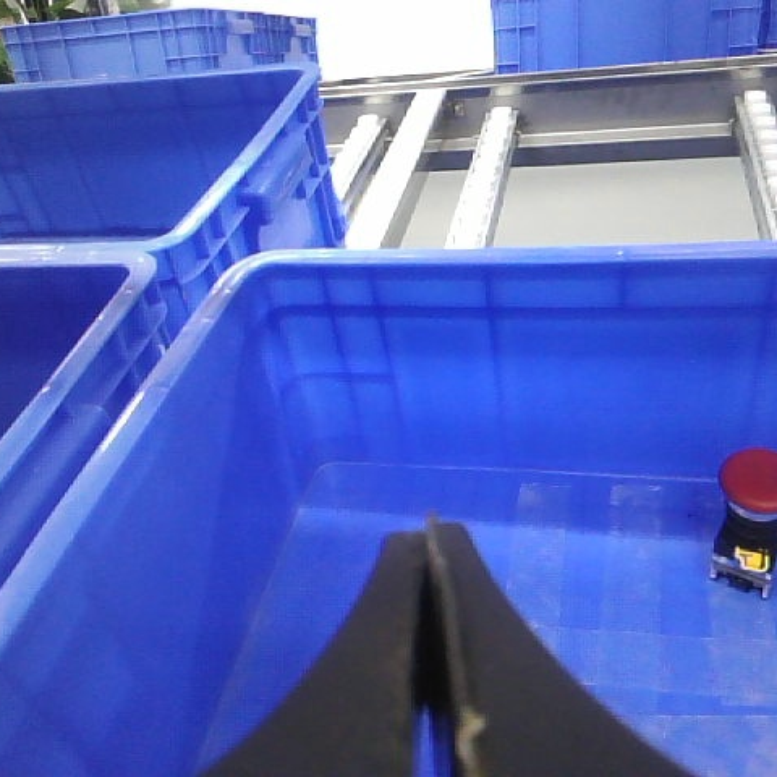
The horizontal offset in the image from the tool tip to the red button seen at column 763, row 481 is 16.5cm to the right.
The blue crate seen at column 554, row 397 lies roughly 35.9cm from the fingertips.
Only counting the approach direction, the red button seen at column 763, row 481 is forward of the fingertip plane by 24.8cm.
